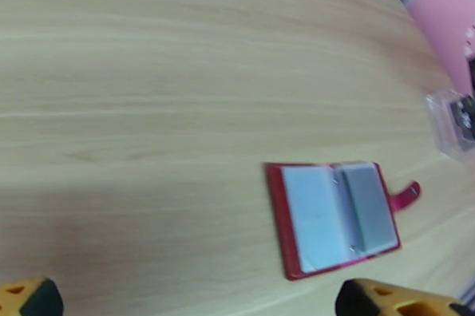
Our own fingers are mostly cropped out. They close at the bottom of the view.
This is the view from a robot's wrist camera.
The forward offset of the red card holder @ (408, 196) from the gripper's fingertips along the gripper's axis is 17.9 centimeters.
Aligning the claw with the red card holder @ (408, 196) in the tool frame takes 23.1 centimeters right and 11.2 centimeters down.
